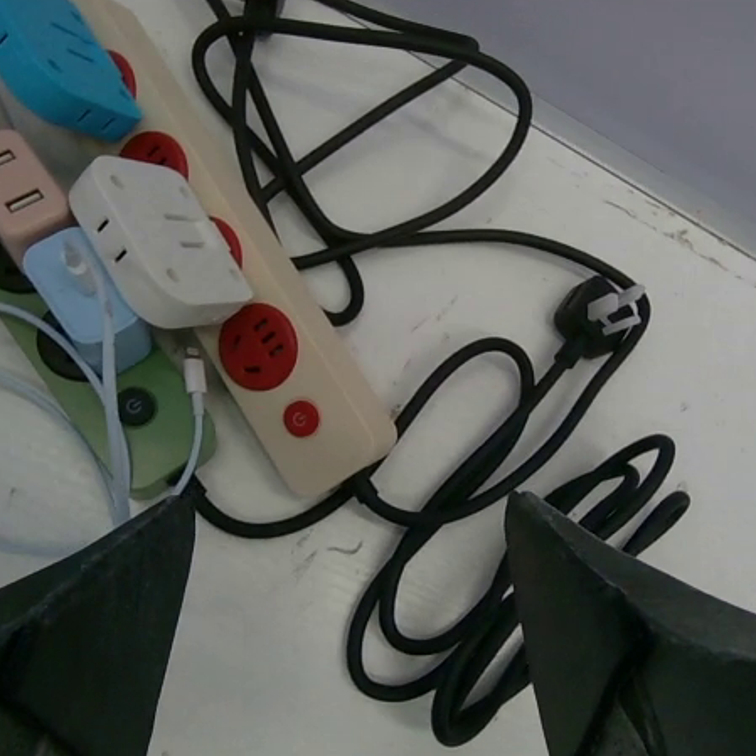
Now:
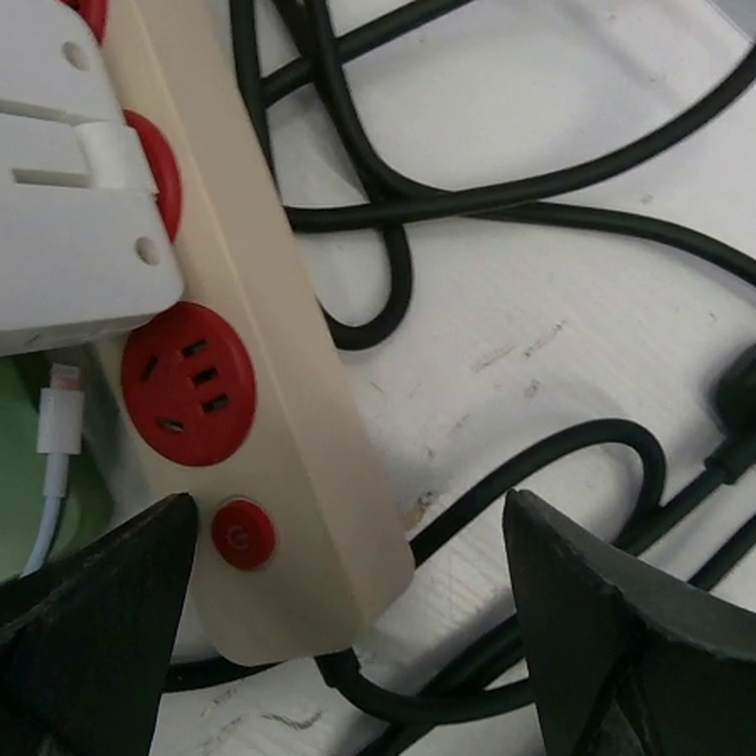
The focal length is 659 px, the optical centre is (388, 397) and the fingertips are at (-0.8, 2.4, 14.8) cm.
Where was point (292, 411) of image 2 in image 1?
[319, 347]
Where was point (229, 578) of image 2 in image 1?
[297, 443]
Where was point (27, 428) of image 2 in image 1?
[176, 384]
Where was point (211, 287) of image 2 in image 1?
[264, 293]
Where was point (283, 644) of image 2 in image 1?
[334, 474]
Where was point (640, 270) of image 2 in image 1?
[494, 260]
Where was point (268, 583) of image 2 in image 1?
[319, 441]
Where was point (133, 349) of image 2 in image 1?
[225, 334]
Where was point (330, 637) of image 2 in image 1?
[360, 460]
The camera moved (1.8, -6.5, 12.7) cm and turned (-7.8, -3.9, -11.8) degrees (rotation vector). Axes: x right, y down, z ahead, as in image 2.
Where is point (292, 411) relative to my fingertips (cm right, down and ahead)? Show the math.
Match in image 1: (319, 347)
Lens distortion: small
With the camera's turn undone = (319, 347) rotated by (7.8, 3.9, 11.8) degrees = (384, 248)
Disparity in y = 248 - 411 = -163 px
Pixels from centre = 248 - 397 = -149 px
Depth = (focal length * move down - pixels from centre * move ahead) / disparity = (659 * (-6.5) - (-149) * 12.7) / (-163) = (-4283.5 - (-1892.3)) / (-163) = -2391.2 / (-163) = 14.7 cm
Right of the camera = (x - centre x) * depth / focal length = (292 - 388) * 14.7 / 659 = -2.1 cm
Down from the camera = (y - centre y) * depth / focal length = (411 - 397) * 14.7 / 659 = 0.3 cm
Offset = (right, down, depth) - fingertips = (-2.1, 0.3, 14.7) - (-0.8, 2.4, 14.8) = (-1.3, -2.1, -0.1) cm
Would the fingertips close on that exact spot? no
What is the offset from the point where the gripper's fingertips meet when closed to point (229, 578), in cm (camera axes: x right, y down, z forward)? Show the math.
Match in image 1: (297, 443)
Lens distortion: small
With the camera's turn undone = (297, 443) rotated by (7.8, 3.9, 11.8) degrees = (344, 339)
Disparity in y = 339 - 578 = -239 px
Pixels from centre = 339 - 397 = -58 px
Depth = (focal length * move down - pixels from centre * move ahead) / disparity = (659 * (-6.5) - (-58) * 12.7) / (-239) = (-4283.5 - (-736.6)) / (-239) = -3546.9 / (-239) = 14.8 cm
Right of the camera = (x - centre x) * depth / focal length = (229 - 388) * 14.8 / 659 = -3.6 cm
Down from the camera = (y - centre y) * depth / focal length = (578 - 397) * 14.8 / 659 = 4.1 cm
Offset = (right, down, depth) - fingertips = (-3.6, 4.1, 14.8) - (-0.8, 2.4, 14.8) = (-2.8, 1.7, 0.0) cm
Would the fingertips close on that exact spot? maybe
